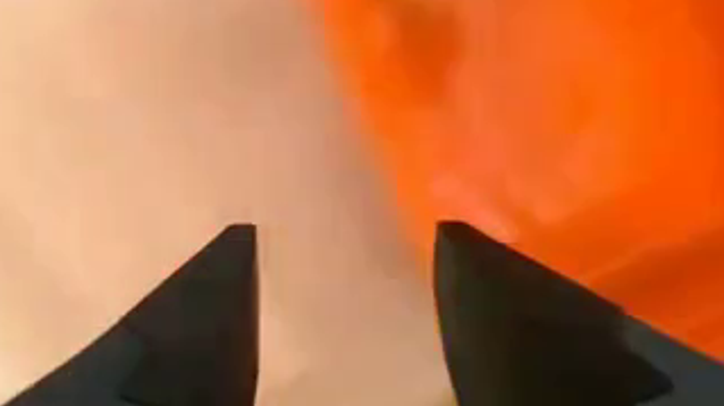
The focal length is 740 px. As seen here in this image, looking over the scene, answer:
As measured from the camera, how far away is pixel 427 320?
0.250 meters

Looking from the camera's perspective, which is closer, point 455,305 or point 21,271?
point 455,305

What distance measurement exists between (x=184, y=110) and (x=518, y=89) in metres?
0.101

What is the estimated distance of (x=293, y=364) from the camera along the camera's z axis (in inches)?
9.64

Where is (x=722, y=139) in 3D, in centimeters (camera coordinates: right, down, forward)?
(11.7, -2.1, 25.0)

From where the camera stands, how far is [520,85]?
0.229 metres

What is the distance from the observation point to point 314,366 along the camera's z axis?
24.7 centimetres

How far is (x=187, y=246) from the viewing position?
8.74 inches

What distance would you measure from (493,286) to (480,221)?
0.155m

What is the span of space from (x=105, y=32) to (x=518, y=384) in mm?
157

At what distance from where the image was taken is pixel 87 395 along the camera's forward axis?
0.059m

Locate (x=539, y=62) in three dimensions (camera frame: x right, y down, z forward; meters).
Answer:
(0.053, -0.043, 0.228)

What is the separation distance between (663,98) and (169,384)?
217mm

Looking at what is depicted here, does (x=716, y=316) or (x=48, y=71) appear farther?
(x=716, y=316)

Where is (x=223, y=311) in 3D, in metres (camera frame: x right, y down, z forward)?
(-0.015, 0.011, 0.078)

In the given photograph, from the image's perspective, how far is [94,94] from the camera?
199 mm

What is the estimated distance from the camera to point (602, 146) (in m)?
0.242

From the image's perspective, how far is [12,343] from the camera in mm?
219

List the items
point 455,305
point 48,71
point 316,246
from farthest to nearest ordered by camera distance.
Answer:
point 316,246, point 48,71, point 455,305

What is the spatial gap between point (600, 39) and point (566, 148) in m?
0.035

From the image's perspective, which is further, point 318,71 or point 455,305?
point 318,71

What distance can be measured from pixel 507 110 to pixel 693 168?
6.9 centimetres

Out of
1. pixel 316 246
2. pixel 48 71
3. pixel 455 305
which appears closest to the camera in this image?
pixel 455 305
